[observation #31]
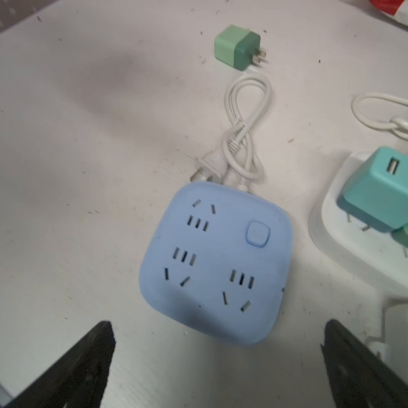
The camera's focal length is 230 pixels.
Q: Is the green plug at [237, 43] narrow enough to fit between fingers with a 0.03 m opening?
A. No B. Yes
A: A.
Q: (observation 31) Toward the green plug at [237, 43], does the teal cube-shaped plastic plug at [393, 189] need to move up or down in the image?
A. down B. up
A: B.
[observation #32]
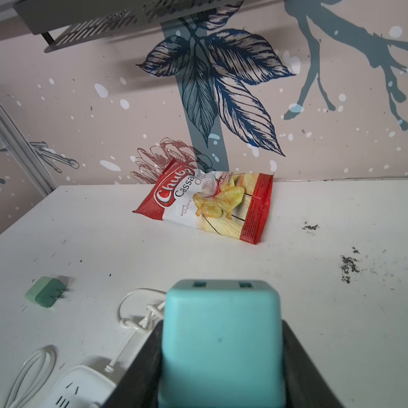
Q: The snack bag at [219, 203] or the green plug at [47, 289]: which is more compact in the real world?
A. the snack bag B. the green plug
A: B.
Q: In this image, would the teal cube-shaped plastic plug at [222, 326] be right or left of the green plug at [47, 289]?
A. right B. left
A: A.
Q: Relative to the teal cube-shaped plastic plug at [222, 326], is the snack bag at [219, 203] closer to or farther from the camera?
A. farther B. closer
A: A.
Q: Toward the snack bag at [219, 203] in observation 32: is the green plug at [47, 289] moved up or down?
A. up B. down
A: A.
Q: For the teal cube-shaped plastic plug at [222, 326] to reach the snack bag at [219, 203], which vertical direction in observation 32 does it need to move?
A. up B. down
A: A.
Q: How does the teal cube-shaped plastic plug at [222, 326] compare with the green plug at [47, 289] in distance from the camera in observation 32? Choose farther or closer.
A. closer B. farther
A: A.
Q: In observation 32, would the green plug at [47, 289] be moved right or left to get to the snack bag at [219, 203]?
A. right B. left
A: A.
